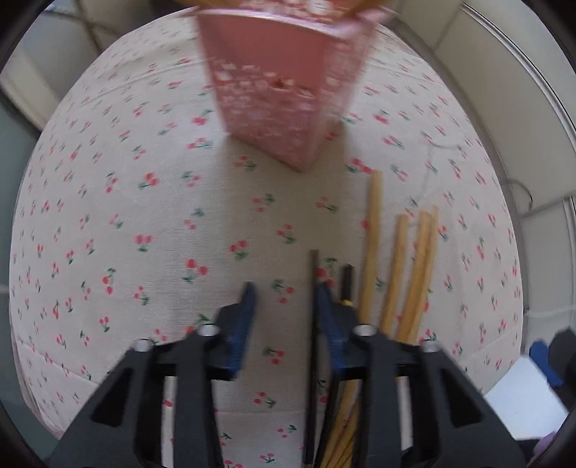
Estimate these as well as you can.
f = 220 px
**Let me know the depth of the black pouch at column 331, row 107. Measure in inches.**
I can't see the black pouch here.

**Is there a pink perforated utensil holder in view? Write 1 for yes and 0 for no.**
1

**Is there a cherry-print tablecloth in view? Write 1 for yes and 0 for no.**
1

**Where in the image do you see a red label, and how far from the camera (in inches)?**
I can't spot any red label.

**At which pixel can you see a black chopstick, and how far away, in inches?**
column 313, row 324, 4.8 inches

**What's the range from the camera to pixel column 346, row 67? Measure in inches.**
It's 3.1 inches away.

